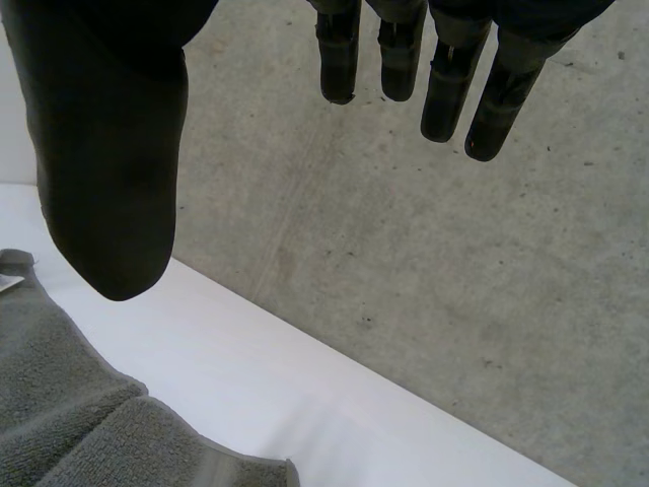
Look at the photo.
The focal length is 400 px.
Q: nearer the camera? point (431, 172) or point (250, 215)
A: Point (431, 172).
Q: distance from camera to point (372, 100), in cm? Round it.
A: 67 cm.
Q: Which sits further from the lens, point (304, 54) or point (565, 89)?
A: Point (304, 54).
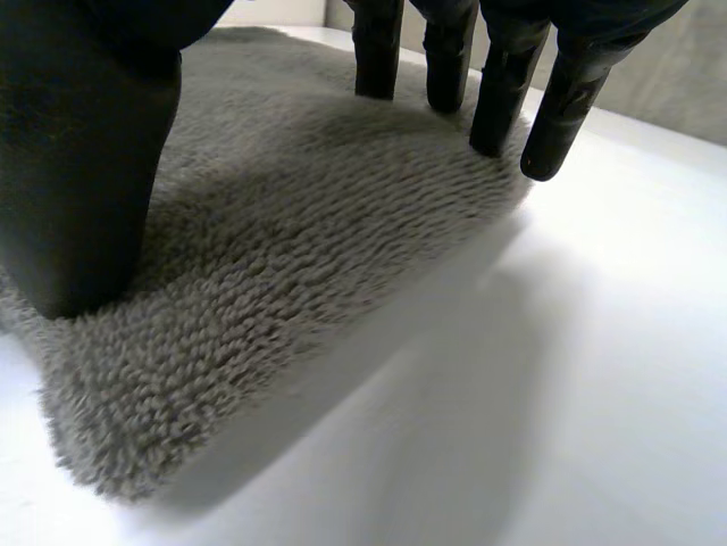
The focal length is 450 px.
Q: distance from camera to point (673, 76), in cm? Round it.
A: 51 cm.
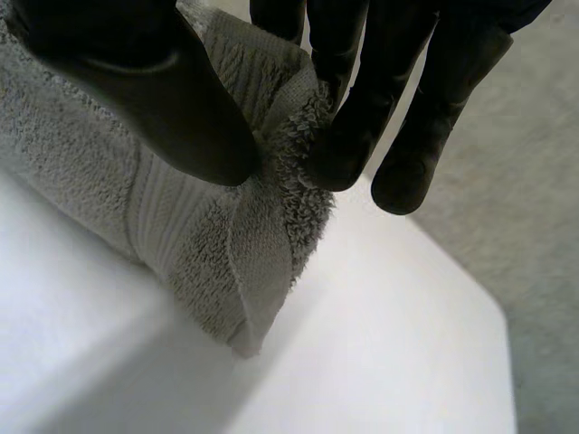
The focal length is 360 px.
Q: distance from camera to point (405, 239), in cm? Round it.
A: 61 cm.
